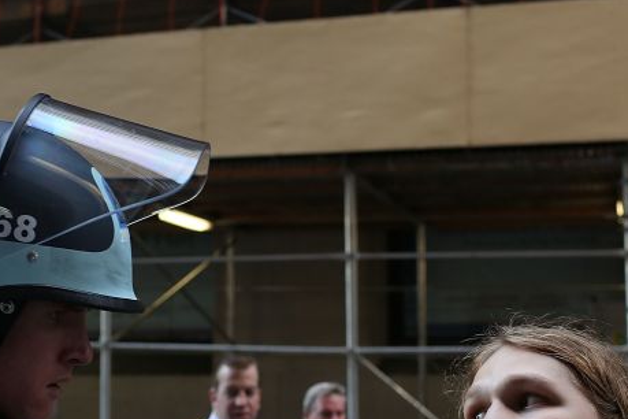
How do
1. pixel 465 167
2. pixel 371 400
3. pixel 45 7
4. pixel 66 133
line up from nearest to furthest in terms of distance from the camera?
1. pixel 66 133
2. pixel 465 167
3. pixel 45 7
4. pixel 371 400

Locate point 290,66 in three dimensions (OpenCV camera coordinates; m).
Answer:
(-0.20, -1.19, 8.35)

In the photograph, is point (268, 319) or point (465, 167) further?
point (268, 319)

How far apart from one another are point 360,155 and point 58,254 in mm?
6729

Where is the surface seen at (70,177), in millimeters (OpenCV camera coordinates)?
(-438, -58, 1752)

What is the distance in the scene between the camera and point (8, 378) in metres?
1.62

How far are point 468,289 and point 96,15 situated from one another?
17.6 feet

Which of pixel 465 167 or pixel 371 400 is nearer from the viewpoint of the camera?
pixel 465 167

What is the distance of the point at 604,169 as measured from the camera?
8292 millimetres

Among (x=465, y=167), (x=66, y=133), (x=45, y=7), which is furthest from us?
(x=45, y=7)

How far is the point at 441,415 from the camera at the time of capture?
11580 millimetres

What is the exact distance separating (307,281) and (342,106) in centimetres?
425

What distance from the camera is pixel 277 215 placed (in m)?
11.2

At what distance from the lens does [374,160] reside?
327 inches

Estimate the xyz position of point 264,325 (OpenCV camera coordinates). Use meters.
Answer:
(-0.61, 1.43, 12.16)

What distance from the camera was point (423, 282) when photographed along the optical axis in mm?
11339

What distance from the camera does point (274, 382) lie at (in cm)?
1200

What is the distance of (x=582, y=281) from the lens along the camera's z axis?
38.0 feet

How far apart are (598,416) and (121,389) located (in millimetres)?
11089

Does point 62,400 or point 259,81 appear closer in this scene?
point 259,81

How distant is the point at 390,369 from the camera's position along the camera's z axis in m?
11.8

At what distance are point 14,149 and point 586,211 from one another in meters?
9.77

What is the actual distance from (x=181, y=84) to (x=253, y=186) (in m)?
1.26
